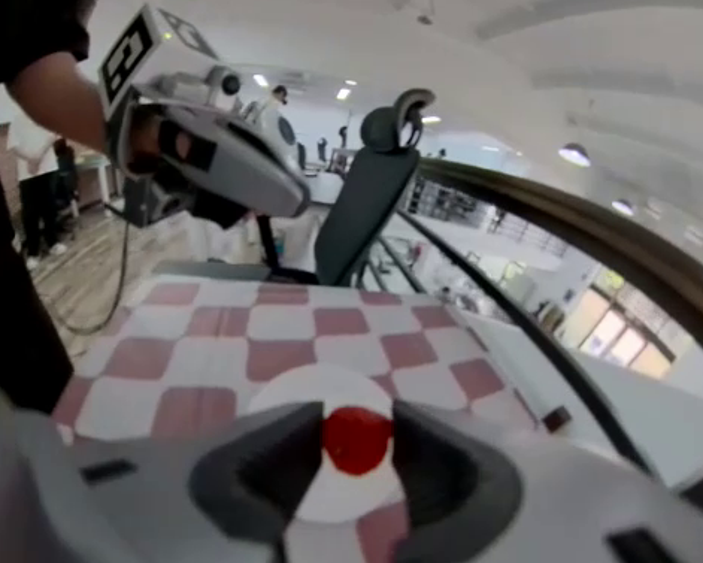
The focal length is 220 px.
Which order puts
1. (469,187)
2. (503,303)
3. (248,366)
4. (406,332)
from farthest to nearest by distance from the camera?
1. (469,187)
2. (503,303)
3. (406,332)
4. (248,366)

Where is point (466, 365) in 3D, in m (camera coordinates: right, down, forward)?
(0.180, 0.129, 0.314)

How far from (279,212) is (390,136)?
0.46 metres

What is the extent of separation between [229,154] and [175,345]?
250 mm

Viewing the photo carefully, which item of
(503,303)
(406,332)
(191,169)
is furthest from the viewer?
(503,303)

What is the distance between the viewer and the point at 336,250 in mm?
618

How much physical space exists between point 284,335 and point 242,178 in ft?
0.73

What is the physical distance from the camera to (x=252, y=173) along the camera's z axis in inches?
4.81

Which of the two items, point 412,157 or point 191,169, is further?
point 412,157

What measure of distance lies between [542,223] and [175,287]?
2.195 ft

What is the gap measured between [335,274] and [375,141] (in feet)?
1.22

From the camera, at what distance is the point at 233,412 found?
192mm

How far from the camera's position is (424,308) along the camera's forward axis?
425 millimetres

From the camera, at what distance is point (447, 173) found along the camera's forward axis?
610 millimetres

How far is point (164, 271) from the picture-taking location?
367 mm

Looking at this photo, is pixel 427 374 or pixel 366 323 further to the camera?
pixel 366 323

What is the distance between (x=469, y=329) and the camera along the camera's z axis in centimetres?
39.8

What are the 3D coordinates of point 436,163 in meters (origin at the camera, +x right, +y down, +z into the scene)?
(0.275, -0.388, 0.667)

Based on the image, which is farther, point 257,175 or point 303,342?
point 303,342

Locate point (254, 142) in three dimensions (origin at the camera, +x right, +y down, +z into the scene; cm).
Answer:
(-7.1, -10.3, 14.5)

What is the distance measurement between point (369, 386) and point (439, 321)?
214mm

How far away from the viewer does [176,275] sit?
1.199 ft

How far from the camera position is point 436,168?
2.171ft
